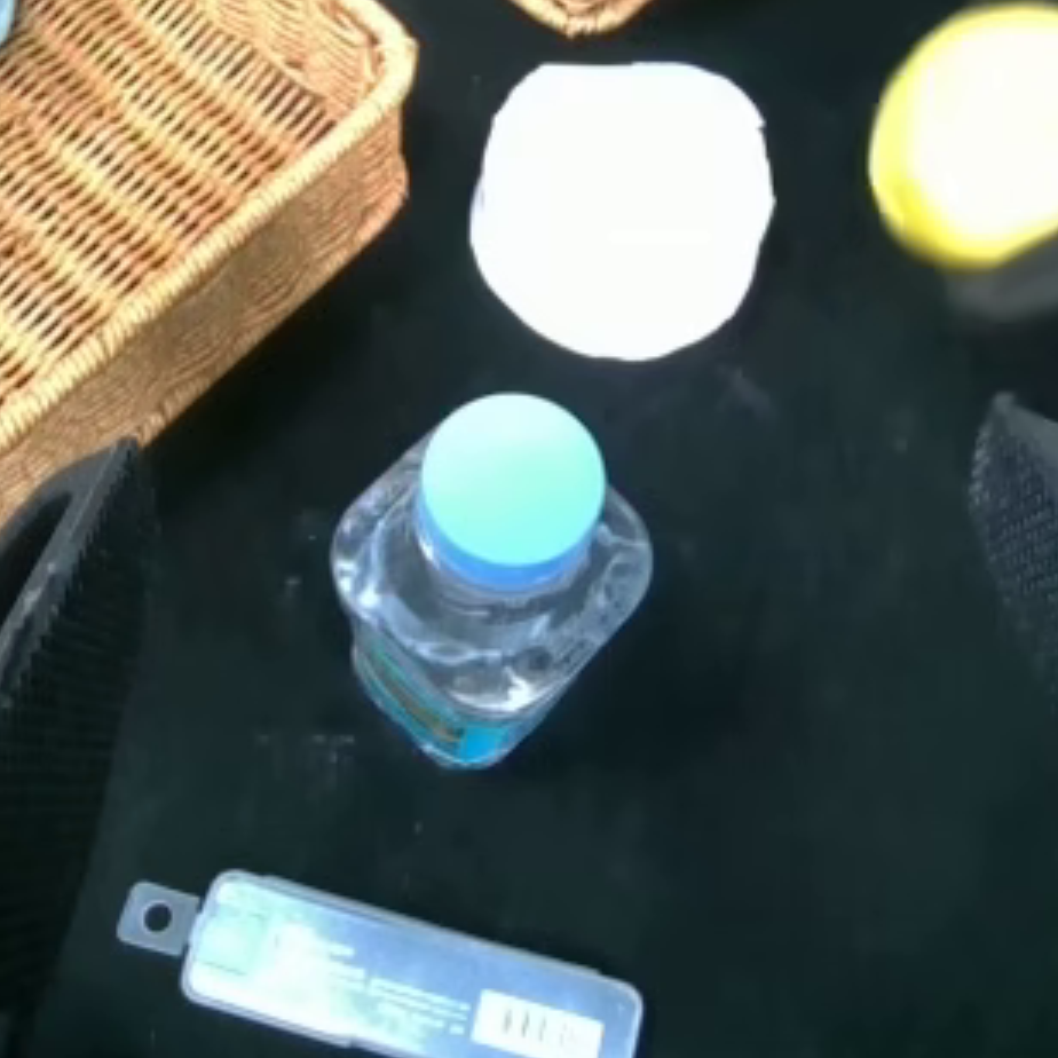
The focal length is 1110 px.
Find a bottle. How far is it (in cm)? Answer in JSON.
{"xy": [489, 537], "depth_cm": 18.4}
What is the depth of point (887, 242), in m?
0.40
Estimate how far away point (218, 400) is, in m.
0.36
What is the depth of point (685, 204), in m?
0.36
